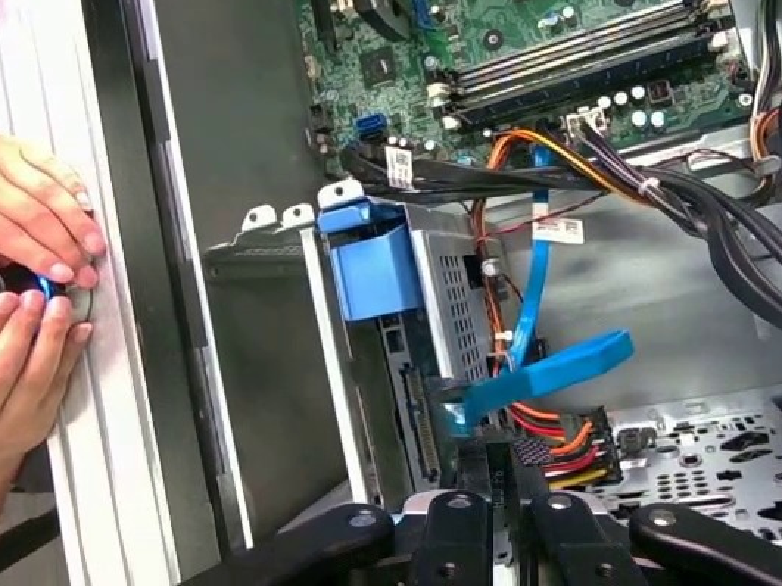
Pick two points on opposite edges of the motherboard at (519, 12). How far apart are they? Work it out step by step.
Physical span: about 25.1 cm
Endpoints: (301, 26), (728, 0)
Span in pixels = sqrt((728 - 301)^2 + (26 - 0)^2) = 428 px
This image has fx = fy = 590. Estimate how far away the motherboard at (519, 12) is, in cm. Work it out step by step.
Depth = focal length * physical span / span in pixels = 590 * 25.1 / 428 = 34.6 cm
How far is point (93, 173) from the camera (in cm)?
44.3
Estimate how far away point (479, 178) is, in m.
0.273
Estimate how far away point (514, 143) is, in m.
0.303
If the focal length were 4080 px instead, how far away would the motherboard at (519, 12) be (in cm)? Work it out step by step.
Depth = focal length * physical span / span in pixels = 4080 * 25.1 / 428 = 239.3 cm
